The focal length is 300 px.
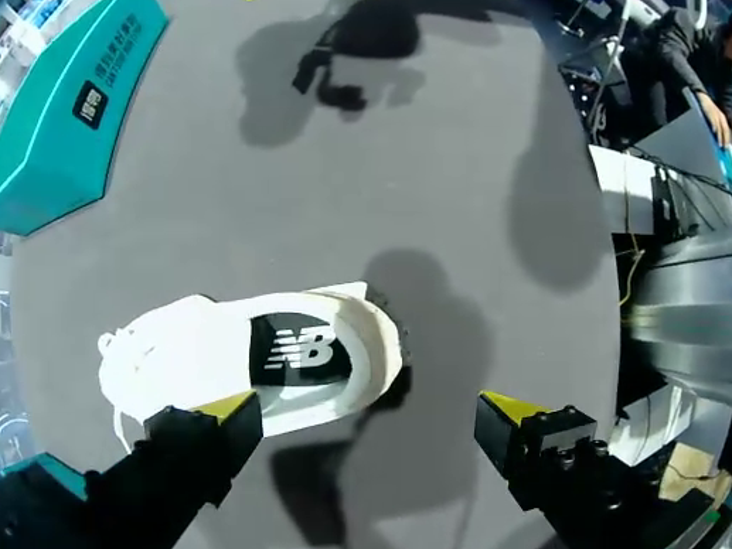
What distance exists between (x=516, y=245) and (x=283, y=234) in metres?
0.214

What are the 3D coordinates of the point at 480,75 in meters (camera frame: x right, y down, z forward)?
(0.130, -0.237, 0.278)

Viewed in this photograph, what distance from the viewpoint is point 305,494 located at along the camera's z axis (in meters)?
0.232

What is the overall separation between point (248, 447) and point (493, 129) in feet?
1.091

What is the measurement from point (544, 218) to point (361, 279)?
0.192 m

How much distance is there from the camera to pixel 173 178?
265 mm

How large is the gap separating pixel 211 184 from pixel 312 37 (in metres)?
0.223

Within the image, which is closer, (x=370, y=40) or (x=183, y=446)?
(x=183, y=446)

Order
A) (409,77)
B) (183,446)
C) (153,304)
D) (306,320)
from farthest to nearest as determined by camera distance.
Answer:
(409,77)
(153,304)
(306,320)
(183,446)

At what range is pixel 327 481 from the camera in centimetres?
23.4

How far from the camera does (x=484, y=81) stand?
277mm

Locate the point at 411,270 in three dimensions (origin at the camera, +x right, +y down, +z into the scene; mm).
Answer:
(39, -3, 255)

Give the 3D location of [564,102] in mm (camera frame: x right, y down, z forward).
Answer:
(249, -227, 275)

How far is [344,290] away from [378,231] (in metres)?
0.060

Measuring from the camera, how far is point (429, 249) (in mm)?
257

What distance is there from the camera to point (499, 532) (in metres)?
0.222

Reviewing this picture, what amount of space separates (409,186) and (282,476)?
0.988 feet

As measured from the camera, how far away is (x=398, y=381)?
0.245 meters

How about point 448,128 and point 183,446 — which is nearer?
point 183,446

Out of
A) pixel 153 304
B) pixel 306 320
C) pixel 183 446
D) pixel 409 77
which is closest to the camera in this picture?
pixel 183 446

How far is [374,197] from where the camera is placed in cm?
26.2

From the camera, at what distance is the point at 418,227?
0.849 ft

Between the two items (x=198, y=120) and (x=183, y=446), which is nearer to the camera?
(x=183, y=446)
